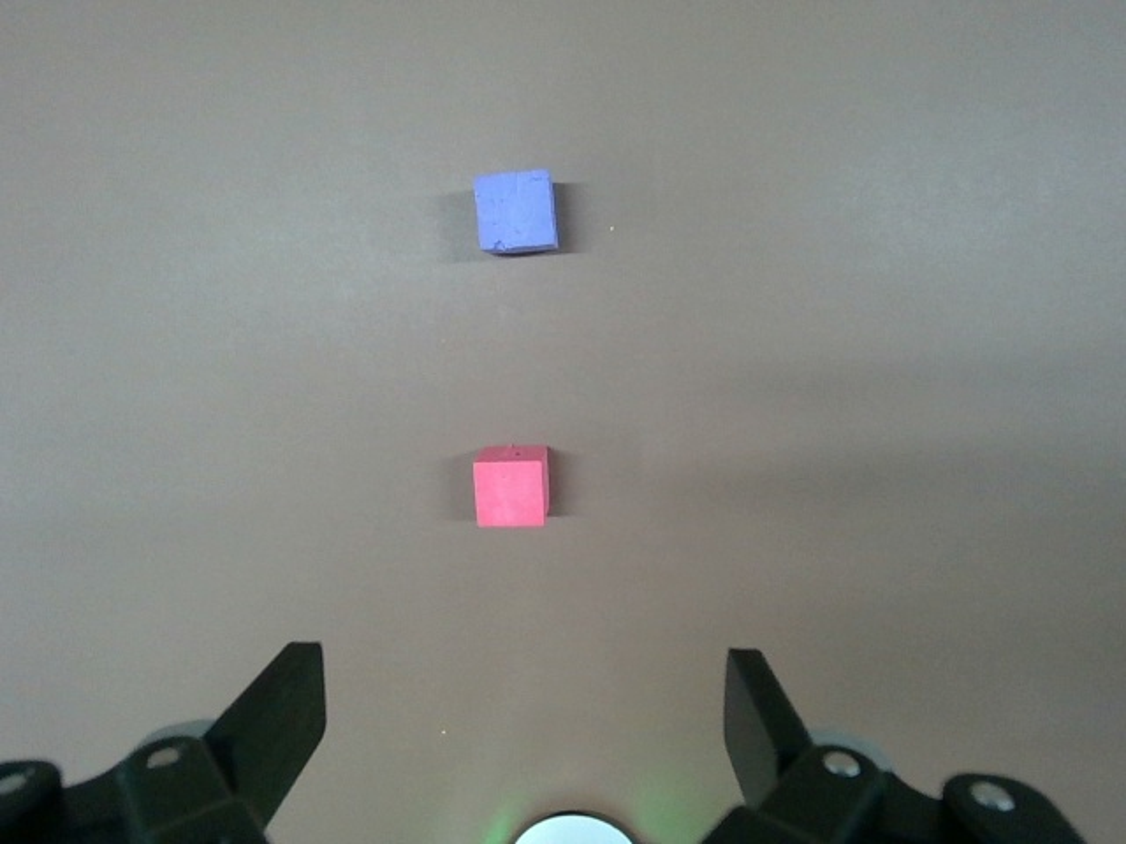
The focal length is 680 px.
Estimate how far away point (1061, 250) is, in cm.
59.3
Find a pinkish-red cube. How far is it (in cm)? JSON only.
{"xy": [511, 473], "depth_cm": 59.1}
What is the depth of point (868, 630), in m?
0.664
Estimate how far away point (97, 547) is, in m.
0.678
